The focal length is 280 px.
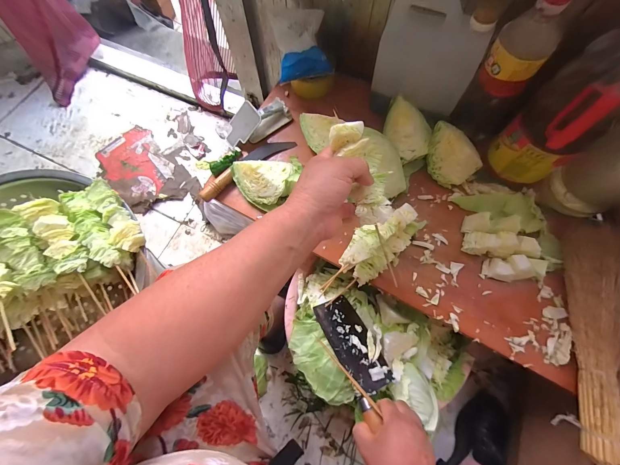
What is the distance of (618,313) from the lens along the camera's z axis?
42.6 centimetres

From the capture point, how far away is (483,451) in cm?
57.9

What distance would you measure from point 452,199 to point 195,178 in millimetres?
746

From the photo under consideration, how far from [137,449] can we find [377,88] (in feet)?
2.097

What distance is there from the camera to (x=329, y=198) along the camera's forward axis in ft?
0.908

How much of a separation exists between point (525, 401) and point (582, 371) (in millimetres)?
232

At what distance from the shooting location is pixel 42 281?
1.368 ft

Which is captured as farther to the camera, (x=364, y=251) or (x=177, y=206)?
(x=177, y=206)

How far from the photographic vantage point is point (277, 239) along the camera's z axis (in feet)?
0.869

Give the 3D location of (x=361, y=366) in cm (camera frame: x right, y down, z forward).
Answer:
(8.9, 23.2, 48.6)

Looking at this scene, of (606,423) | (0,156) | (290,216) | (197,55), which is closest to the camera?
(290,216)

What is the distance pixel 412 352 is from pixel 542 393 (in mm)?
296

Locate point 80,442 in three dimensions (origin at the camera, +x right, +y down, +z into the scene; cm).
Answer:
(-13.6, 12.4, 16.6)

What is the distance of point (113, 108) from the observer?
1.019 meters

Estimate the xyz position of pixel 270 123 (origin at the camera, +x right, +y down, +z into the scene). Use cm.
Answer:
(-8.7, -23.9, 61.3)

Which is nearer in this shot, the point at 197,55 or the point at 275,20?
the point at 275,20

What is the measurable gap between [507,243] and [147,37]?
1737 millimetres

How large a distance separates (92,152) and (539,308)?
4.197ft

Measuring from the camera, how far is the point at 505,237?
18.72 inches

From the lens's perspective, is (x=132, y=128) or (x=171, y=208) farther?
(x=132, y=128)

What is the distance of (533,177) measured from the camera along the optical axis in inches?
19.07

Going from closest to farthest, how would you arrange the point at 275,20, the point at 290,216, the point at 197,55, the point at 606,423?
1. the point at 290,216
2. the point at 606,423
3. the point at 275,20
4. the point at 197,55

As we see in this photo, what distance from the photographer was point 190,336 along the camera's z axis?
22.8 cm
